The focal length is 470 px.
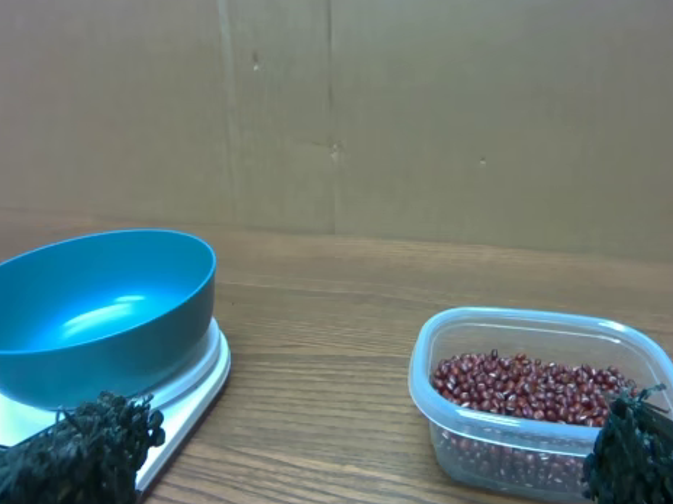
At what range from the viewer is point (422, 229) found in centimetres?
62.8

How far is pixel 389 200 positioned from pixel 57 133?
50.1 cm

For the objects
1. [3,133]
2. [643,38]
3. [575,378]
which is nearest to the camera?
[575,378]

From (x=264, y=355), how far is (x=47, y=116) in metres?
0.544

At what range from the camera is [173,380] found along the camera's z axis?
33.5 centimetres

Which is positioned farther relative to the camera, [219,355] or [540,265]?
[540,265]

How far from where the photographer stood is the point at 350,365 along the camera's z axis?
1.321ft

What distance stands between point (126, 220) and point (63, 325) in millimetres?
376

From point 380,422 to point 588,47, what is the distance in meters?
0.450

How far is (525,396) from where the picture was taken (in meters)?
0.288

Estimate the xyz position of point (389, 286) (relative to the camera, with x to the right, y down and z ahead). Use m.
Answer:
(0.060, 0.038, 0.525)

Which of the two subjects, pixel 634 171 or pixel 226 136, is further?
pixel 226 136

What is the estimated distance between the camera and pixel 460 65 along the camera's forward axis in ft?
1.753

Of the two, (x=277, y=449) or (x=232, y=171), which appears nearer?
(x=277, y=449)

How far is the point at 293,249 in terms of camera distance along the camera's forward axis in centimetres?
62.6

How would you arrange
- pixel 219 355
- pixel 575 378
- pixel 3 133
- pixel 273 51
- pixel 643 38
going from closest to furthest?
pixel 575 378
pixel 219 355
pixel 643 38
pixel 273 51
pixel 3 133

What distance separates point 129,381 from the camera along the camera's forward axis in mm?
303

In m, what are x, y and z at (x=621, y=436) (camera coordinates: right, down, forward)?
(0.054, 0.035, 0.084)

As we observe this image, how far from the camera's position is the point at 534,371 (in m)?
0.312

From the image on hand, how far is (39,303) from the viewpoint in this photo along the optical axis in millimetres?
386

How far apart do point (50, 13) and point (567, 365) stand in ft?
2.447

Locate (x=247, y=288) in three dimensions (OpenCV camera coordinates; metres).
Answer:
(-0.097, 0.041, 0.531)

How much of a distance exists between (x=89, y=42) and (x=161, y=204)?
23.2cm
